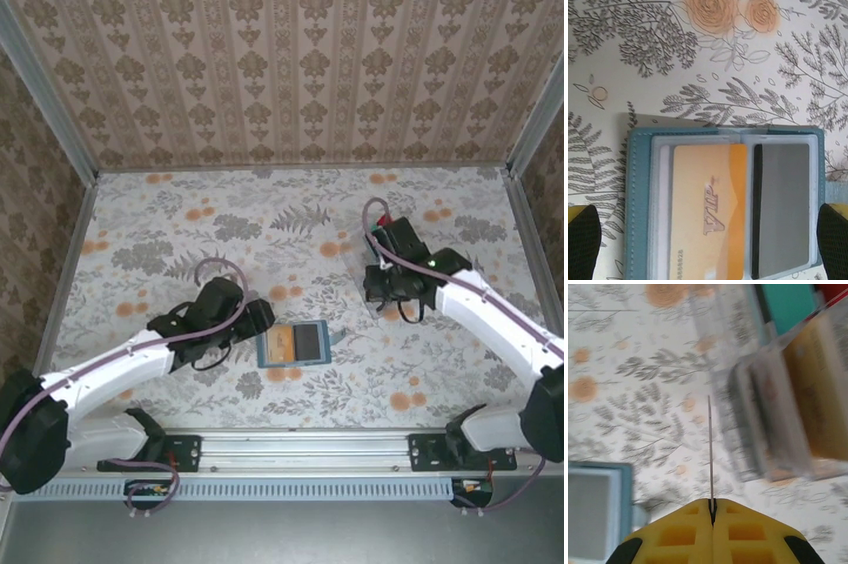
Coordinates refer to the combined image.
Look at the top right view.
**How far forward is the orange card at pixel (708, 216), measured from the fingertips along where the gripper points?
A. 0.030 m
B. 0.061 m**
B. 0.061 m

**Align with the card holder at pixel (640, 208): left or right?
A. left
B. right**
A. left

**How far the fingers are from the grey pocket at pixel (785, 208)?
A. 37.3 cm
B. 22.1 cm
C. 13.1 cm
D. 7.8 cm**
C. 13.1 cm

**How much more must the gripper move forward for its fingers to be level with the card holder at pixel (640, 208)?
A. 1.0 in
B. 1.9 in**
B. 1.9 in

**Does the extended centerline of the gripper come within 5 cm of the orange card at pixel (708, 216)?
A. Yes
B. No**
B. No

